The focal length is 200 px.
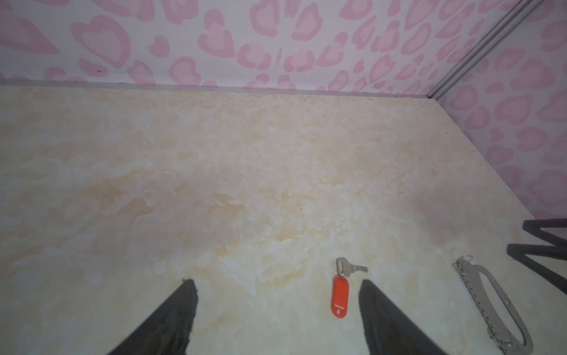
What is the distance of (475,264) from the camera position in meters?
0.371

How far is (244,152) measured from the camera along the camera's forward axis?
0.355 metres

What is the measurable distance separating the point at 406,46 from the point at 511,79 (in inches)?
12.49

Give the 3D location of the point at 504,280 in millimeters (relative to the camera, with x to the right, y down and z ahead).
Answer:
(428, 180, 369)

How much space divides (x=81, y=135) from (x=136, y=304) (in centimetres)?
24.4

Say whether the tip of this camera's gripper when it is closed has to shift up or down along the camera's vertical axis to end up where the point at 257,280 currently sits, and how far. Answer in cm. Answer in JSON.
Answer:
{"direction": "down", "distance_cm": 7.6}

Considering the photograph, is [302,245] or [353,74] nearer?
[302,245]

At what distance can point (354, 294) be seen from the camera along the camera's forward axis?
0.935 feet

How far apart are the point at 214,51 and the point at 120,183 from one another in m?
0.274

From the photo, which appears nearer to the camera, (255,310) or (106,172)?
(255,310)

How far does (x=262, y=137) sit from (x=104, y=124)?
0.831 feet

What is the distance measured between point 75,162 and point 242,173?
9.02 inches

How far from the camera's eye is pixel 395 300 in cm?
29.6

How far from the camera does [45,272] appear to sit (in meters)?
0.211

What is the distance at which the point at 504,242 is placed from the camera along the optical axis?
419 mm

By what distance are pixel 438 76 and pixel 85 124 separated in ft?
2.980

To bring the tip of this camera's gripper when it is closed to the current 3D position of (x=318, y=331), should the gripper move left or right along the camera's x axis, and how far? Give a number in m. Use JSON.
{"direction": "right", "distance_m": 0.055}

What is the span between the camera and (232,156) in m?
0.344

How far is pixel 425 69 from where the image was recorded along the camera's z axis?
590 mm

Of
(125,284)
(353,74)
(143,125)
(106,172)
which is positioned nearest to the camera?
(125,284)

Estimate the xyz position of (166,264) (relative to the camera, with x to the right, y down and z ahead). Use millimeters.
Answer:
(-134, 100, 243)

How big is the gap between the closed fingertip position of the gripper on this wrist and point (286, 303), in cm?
19.3

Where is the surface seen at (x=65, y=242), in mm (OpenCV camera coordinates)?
(-242, 70, 228)

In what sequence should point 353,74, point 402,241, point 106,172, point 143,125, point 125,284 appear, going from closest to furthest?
point 125,284 < point 106,172 < point 143,125 < point 402,241 < point 353,74

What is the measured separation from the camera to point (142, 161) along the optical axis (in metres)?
0.298

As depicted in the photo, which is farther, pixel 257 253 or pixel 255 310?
pixel 257 253

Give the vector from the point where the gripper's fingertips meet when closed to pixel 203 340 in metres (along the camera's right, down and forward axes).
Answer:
(-0.078, 0.116, 0.124)
